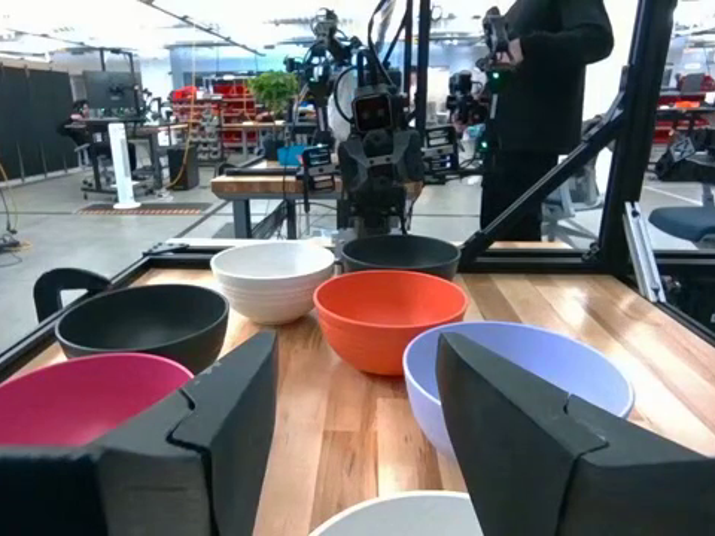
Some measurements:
Prompt: in the frame, does the white plastic bowl at pixel (256, 280) sit left or right of the lavender bowl at pixel (548, 355)?
Response: left

Prompt: Compared with the lavender bowl at pixel (548, 355), is the black bowl at pixel (164, 320) further right or left in the photo?
Response: left

Prompt: gripper goes 6 inches forward, fingertips past the black bowl at pixel (164, 320)?
Response: no

